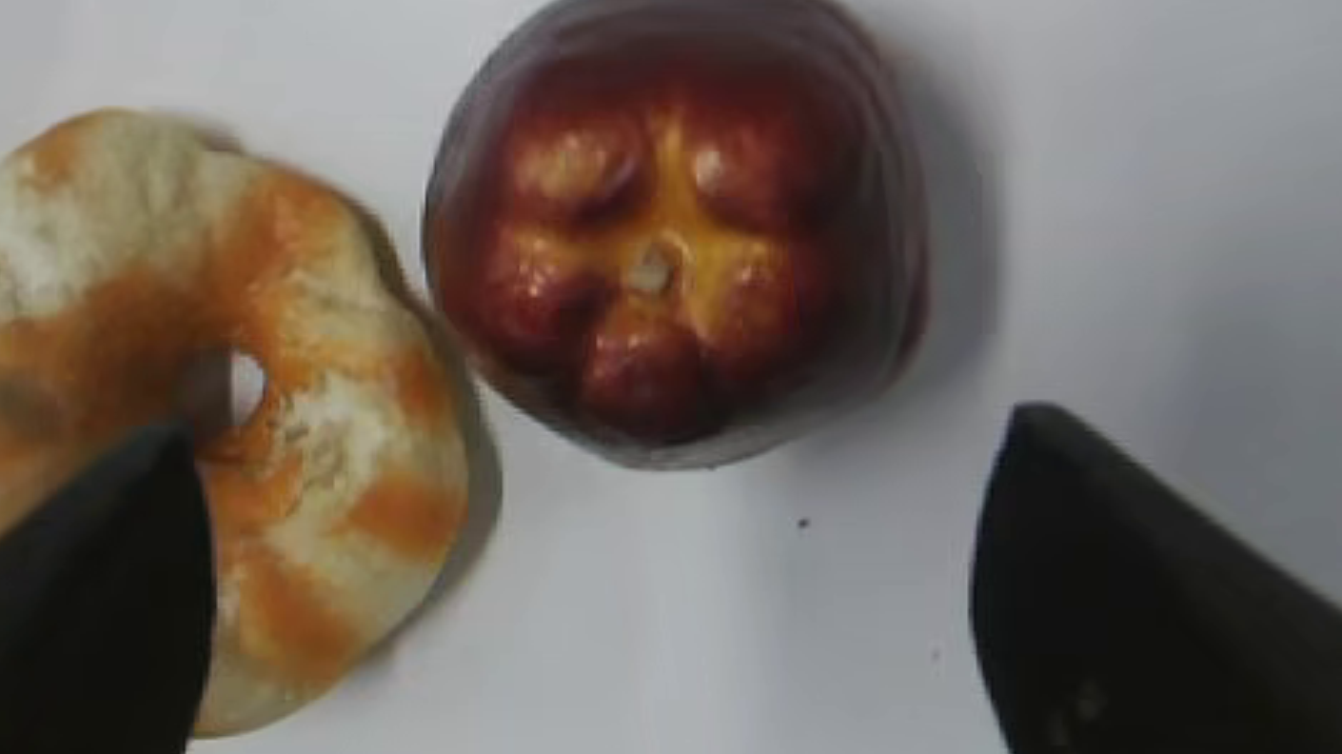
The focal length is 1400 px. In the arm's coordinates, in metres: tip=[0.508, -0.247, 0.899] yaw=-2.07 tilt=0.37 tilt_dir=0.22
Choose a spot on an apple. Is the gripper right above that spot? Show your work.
Apple: pixel (678, 218)
Going straight down, the gripper lands at: (677, 407)
Offset right in the image ~ 0.000 m
Offset up in the image ~ 0.021 m
Image right, in the arm's axes = (cos(yaw), sin(yaw)) = (cos(-2.07), sin(-2.07)) = (-0.479, -0.878)
Image up, in the arm's axes = (-sin(yaw), cos(yaw)) = (0.878, -0.479)
Move = offset right * image right + offset up * image up = 0.000 * (-0.479, -0.878) + 0.021 * (0.878, -0.479) = (0.018, -0.010) m
Goal = tip + move = (0.508, -0.247) + (0.018, -0.010) = (0.526, -0.257) m
Distance to move = sqrt(0.018**2 + (-0.010)**2) = 0.021 m
Lined up (within 0.02 m)? 0.021 >= 0.02, so no
